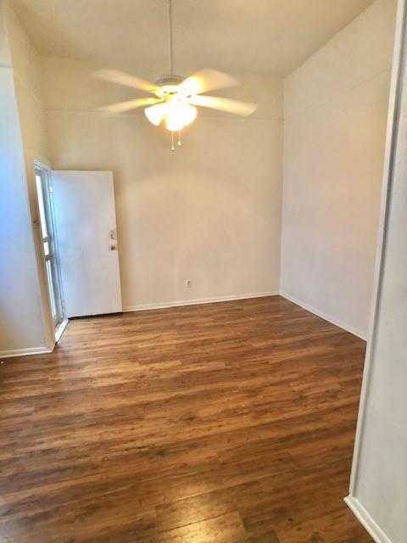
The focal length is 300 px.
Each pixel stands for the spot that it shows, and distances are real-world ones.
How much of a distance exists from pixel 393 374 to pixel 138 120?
4001 mm

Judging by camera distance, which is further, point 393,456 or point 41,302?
point 41,302

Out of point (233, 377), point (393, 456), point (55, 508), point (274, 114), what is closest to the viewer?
point (393, 456)

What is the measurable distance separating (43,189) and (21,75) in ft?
3.87

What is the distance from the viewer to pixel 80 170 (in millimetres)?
3771

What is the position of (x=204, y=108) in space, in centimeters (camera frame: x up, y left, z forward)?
(224, -2, 406)

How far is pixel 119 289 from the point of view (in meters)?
4.13

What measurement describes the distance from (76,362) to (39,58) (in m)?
3.52

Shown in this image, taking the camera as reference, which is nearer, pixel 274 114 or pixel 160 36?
pixel 160 36

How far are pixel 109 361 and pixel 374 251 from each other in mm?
2901

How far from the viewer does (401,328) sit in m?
1.14

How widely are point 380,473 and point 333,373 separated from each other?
140cm

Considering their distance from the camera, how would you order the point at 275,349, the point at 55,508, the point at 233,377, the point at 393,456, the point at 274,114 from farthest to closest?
the point at 274,114
the point at 275,349
the point at 233,377
the point at 55,508
the point at 393,456

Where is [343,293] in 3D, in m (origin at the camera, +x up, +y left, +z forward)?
(-0.26, -1.67, 3.52)

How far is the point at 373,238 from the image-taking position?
120 inches

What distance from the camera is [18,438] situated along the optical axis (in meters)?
1.96

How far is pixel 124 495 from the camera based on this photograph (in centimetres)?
155

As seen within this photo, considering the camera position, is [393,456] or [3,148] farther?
[3,148]

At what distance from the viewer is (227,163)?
4.30 m

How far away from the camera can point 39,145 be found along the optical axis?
327cm

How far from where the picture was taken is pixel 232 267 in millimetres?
4609

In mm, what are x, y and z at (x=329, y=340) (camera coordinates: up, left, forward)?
(-761, -1386, 3266)

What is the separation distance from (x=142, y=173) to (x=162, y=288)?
5.41 feet
